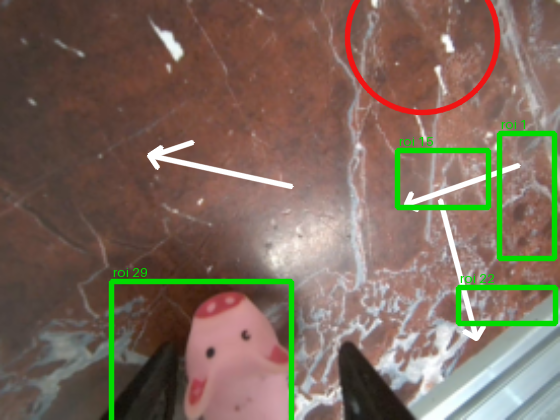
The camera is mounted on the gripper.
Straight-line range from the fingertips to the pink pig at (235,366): 0.7 inches.
